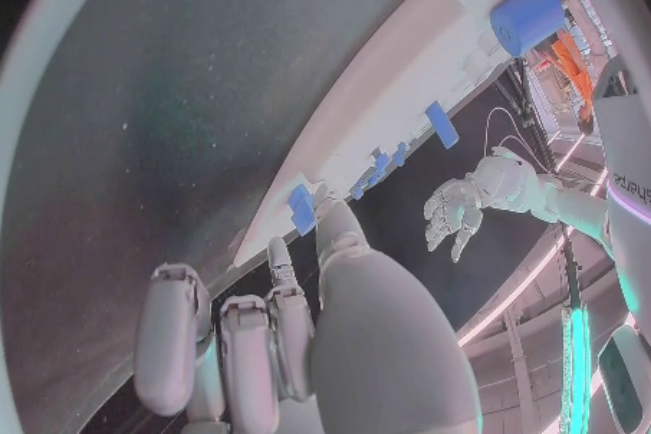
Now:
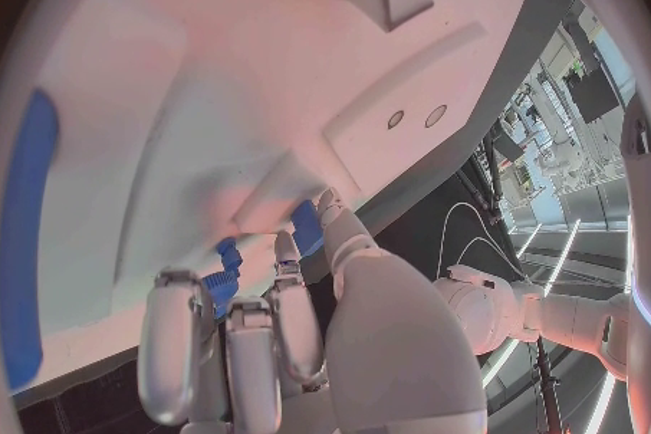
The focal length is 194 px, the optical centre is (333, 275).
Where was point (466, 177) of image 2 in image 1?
[502, 86]
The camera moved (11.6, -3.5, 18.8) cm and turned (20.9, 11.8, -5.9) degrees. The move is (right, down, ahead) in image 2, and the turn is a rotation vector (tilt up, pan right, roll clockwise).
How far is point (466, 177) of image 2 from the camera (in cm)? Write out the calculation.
Same point in image 1: (502, 86)
Lens distortion: too large to triangulate
Depth ≈ 56.7 cm
